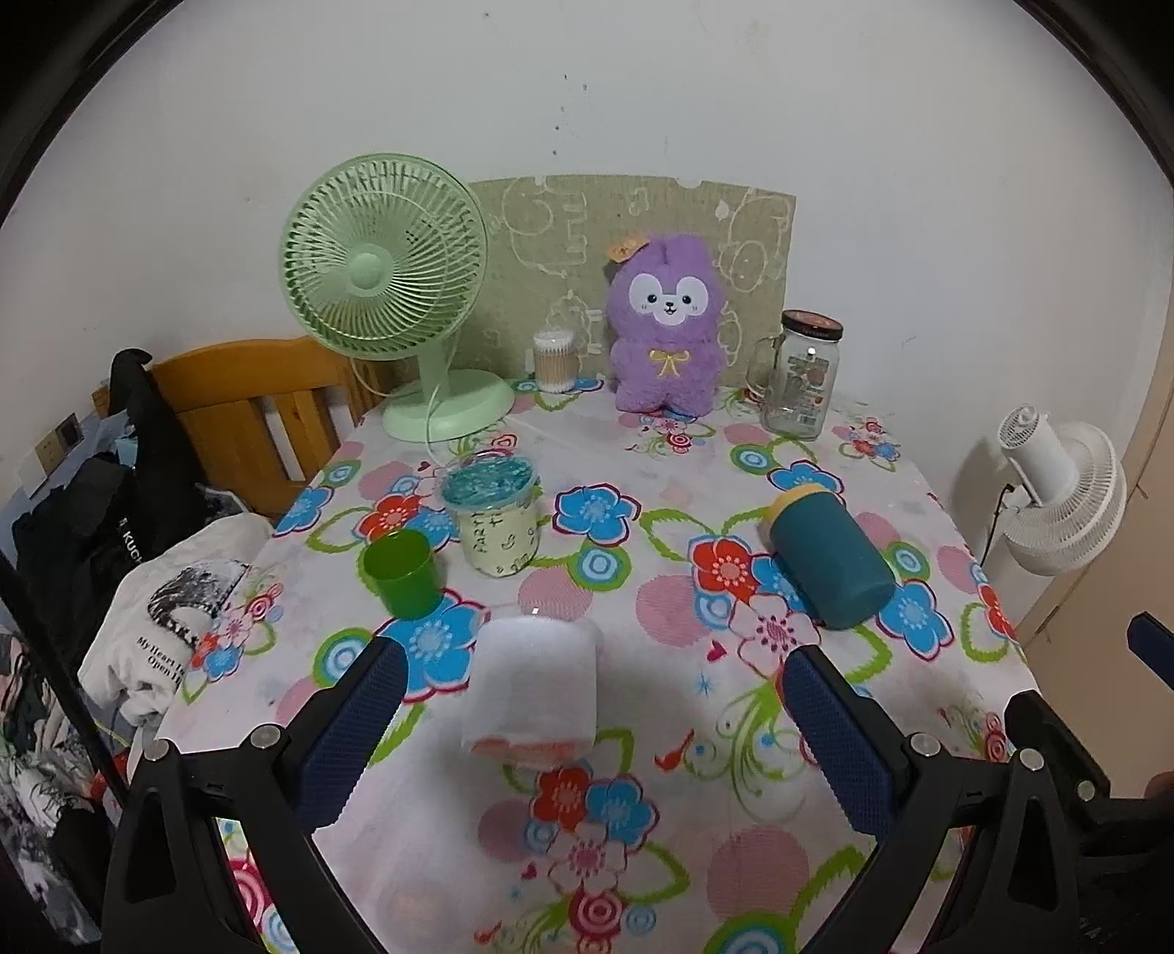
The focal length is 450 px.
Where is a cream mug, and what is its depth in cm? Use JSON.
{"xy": [500, 522], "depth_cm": 30.7}
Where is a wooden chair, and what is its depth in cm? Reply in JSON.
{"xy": [243, 412], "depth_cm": 63.4}
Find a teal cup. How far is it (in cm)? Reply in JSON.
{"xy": [826, 562], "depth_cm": 28.7}
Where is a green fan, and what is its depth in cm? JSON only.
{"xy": [389, 294], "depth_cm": 35.0}
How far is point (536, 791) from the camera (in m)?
0.215
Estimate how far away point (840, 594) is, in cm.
27.1
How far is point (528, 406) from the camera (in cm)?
55.8
